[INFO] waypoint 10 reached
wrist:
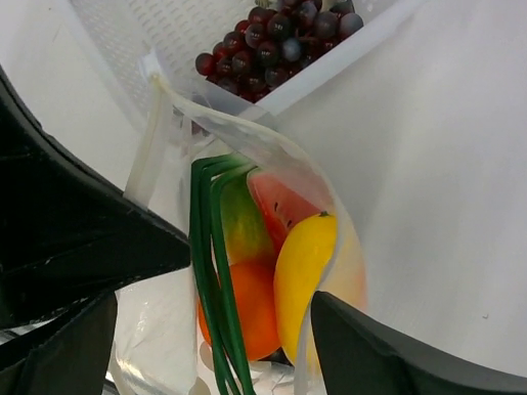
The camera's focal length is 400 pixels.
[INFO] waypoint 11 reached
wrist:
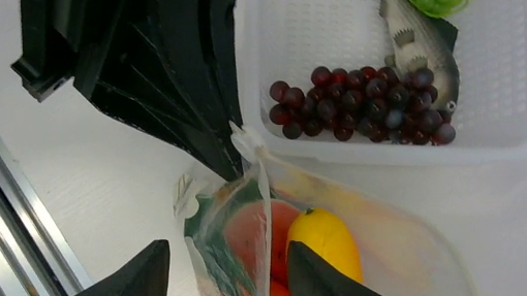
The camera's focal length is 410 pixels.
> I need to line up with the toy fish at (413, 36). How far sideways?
19.0 cm to the right.
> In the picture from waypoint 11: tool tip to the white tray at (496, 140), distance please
34.1 cm.
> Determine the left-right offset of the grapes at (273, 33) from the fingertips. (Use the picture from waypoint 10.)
5.1 cm to the right.
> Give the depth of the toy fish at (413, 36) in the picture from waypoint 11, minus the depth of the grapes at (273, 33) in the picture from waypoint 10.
7.7 cm.
